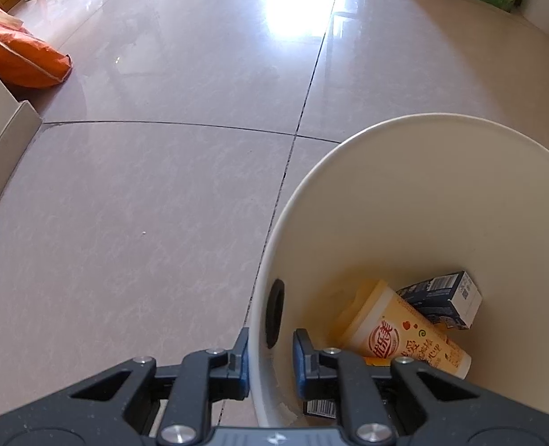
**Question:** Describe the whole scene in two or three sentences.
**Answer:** A large cream-coloured container stands on a shiny grey tiled floor, with a few packaged items inside, including an orange tub and a small dark box. The black fingers of a gripper are at the container's near edge. Something orange that looks like a bag is in the top left corner.

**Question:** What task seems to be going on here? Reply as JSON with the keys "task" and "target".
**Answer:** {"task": "gripping the container by its rim, perhaps to move it", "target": "large cream container"}

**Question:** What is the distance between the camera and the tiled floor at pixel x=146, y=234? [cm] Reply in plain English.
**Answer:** Maybe 41.0 centimetres.

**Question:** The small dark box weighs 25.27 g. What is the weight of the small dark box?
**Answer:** 25.27 g

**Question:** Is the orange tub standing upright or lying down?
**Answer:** Lying on its side

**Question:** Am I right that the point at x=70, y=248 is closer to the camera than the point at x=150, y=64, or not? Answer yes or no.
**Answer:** yes

